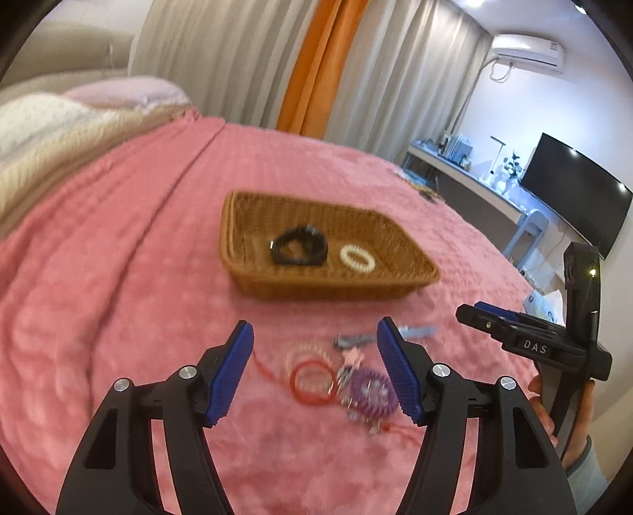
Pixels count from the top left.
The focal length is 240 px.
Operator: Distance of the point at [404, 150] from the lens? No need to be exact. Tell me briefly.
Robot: Close to 83 inches.
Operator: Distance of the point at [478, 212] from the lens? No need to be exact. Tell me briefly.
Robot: Close to 63 inches.
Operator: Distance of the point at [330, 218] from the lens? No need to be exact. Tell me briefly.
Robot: Close to 16 inches.
